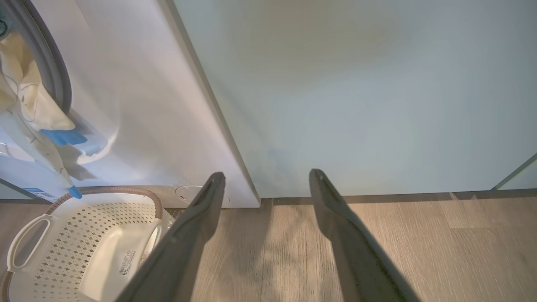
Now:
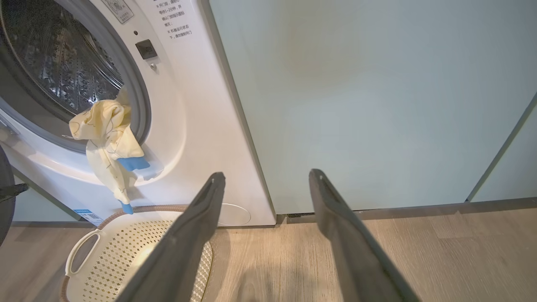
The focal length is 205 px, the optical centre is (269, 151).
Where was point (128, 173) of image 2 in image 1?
[63, 148]
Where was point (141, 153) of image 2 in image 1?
[70, 125]
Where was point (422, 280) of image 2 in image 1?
[428, 278]
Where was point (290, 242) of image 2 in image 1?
[276, 227]
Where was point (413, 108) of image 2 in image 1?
[475, 60]
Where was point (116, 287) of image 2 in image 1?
[79, 275]
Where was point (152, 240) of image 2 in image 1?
[118, 221]
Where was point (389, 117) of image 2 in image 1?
[434, 74]
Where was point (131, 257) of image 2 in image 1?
[95, 241]
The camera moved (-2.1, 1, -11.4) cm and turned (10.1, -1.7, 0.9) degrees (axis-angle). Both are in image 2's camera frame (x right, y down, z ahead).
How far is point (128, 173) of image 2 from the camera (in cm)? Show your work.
Match in image 1: (63, 148)
Lens distortion: too large to triangulate
Estimated depth ~ 45.0 cm
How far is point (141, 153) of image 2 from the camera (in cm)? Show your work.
Match in image 1: (70, 125)
Lens distortion: too large to triangulate
Estimated depth ~ 38.8 cm
